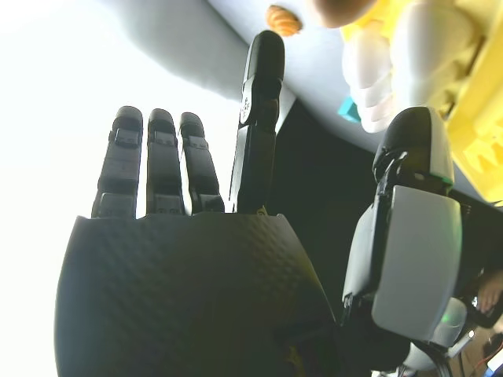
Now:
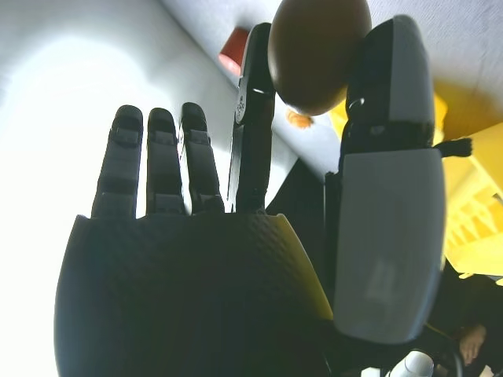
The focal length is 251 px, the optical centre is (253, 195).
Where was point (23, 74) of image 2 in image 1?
out of view
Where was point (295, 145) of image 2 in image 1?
[289, 78]
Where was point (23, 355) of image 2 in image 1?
[6, 326]
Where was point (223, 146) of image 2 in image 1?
[203, 82]
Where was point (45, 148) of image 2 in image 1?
out of view
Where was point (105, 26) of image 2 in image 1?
out of view
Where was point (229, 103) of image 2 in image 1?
[201, 23]
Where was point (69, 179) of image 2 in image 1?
[10, 124]
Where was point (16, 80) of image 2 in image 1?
out of view
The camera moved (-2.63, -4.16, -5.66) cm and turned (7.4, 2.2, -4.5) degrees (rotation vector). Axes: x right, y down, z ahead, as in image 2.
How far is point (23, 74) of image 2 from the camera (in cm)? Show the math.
In image 1: out of view, so can't triangulate
Depth by eye: about 22.9 cm
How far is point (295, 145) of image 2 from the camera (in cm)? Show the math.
In image 1: (289, 78)
Lens distortion: small
Without the rotation = (289, 78) rotated by (-7.4, -2.2, 4.5) degrees = (285, 118)
Disparity in y = 118 - 145 = -27 px
Pixels from centre = 118 - 195 = -77 px
Depth = (focal length * move down - pixels from centre * move ahead) / disparity = (251 * (-4.16) - (-77) * (-5.66)) / (-27) = (-1044.16 - 435.82) / (-27) = -1479.98 / (-27) = 54.8 cm
